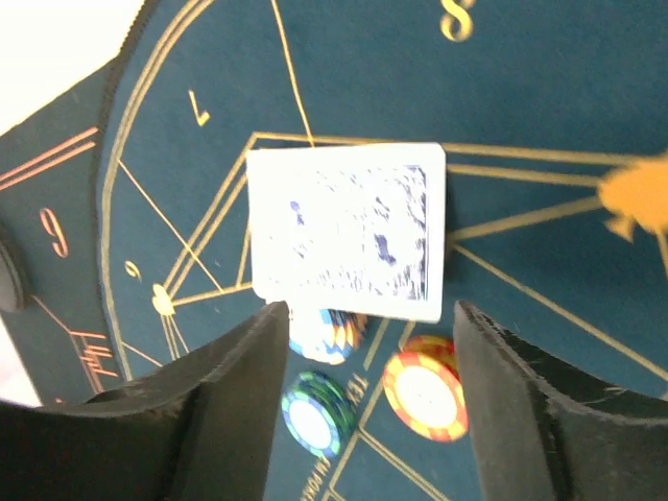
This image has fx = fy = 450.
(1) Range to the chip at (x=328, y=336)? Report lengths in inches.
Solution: ~7.8 inches
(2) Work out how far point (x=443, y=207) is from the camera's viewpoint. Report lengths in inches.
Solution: ~6.3 inches
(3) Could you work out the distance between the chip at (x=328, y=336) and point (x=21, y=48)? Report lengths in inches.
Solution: ~12.3 inches
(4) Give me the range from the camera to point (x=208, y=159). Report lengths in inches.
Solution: ~9.4 inches
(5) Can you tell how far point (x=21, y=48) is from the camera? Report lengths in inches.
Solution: ~13.3 inches
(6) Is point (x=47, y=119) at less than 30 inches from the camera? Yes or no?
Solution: yes
